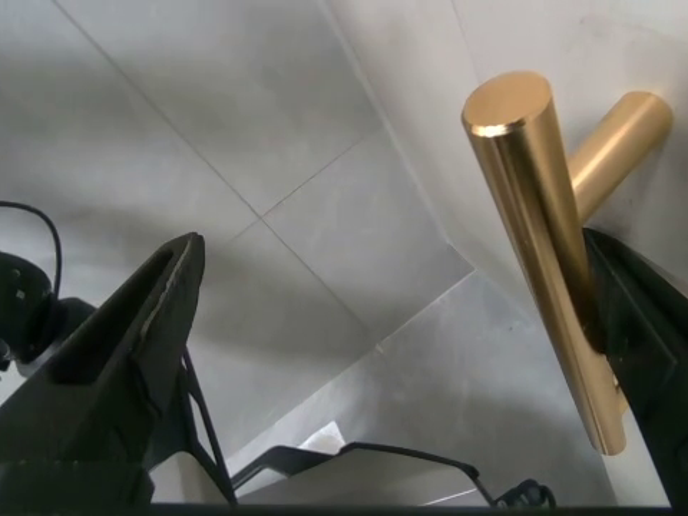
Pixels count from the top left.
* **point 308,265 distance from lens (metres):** 0.730
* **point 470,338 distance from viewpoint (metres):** 0.822
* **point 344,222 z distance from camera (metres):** 0.701
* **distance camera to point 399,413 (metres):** 0.853
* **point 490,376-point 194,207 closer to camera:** point 194,207
